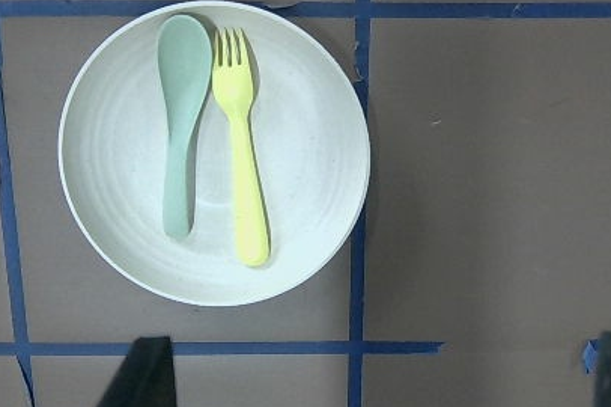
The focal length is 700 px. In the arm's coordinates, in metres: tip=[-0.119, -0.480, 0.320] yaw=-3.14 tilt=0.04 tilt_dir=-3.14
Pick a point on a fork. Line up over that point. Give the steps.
Fork: pixel (232, 82)
Going straight down, the gripper lands at: (342, 145)
Gap right in the image ≈ -0.068 m
Gap up in the image ≈ 0.042 m
Image right, in the arm's axes = (cos(yaw), sin(yaw)) = (cos(-3.14), sin(-3.14)) = (-1.000, -0.002)
Image up, in the arm's axes = (-sin(yaw), cos(yaw)) = (0.002, -1.000)
Move = gap right × image right + gap up × image up = -0.068 × (-1.000, -0.002) + 0.042 × (0.002, -1.000) = (0.068, -0.042) m
Target = tip + move = (-0.119, -0.480) + (0.068, -0.042) = (-0.051, -0.522) m
Length of the move = √(0.068² + (-0.042)²) = 0.080 m
Lined up before the move (within 0.02 m)? 0.080 ≥ 0.02, so no
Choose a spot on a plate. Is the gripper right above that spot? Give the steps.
Plate: pixel (312, 145)
Going straight down, the gripper lands at: (342, 145)
Gap right in the image ≈ -0.019 m
Gap up in the image ≈ -0.002 m
Image right, in the arm's axes = (cos(yaw), sin(yaw)) = (cos(-3.14), sin(-3.14)) = (-1.000, -0.002)
Image up, in the arm's axes = (-sin(yaw), cos(yaw)) = (0.002, -1.000)
Move = gap right × image right + gap up × image up = -0.019 × (-1.000, -0.002) + (-0.002) × (0.002, -1.000) = (0.019, 0.002) m
Target = tip + move = (-0.119, -0.480) + (0.019, 0.002) = (-0.100, -0.478) m
Length of the move = √(0.019² + 0.002²) = 0.019 m
Lined up (within 0.02 m)? 0.019 < 0.02, so yes
